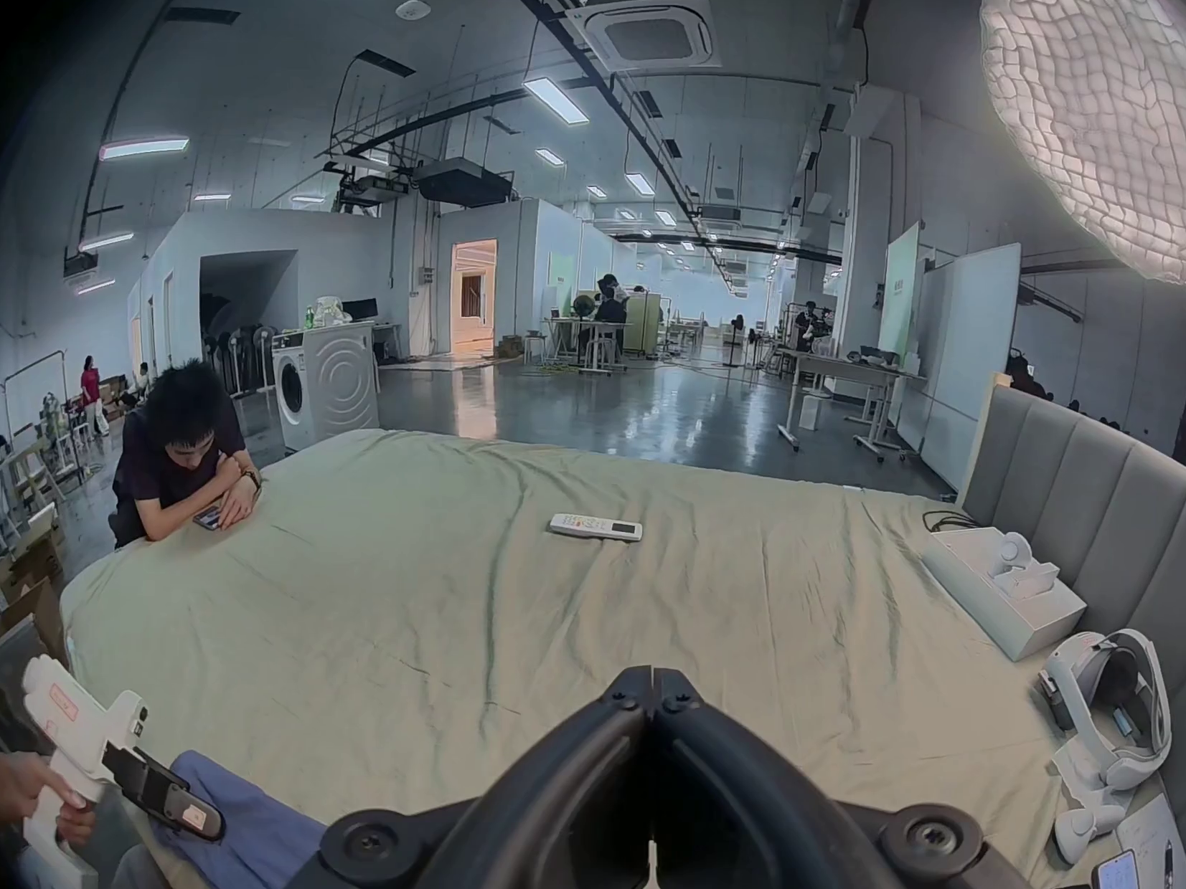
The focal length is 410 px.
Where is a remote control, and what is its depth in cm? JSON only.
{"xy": [570, 525], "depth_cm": 68.5}
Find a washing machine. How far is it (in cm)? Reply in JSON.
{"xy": [326, 369], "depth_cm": 199.4}
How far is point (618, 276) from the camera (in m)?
6.476
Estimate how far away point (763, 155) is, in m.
5.180
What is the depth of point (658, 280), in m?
6.295
